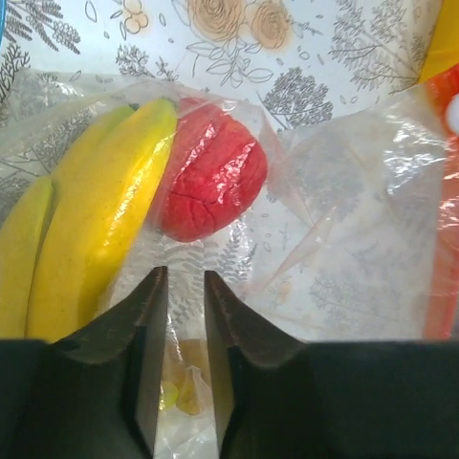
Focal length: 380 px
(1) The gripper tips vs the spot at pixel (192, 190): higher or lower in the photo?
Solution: lower
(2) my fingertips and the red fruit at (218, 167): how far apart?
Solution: 0.049 m
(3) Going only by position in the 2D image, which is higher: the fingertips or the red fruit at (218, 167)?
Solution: the red fruit at (218, 167)
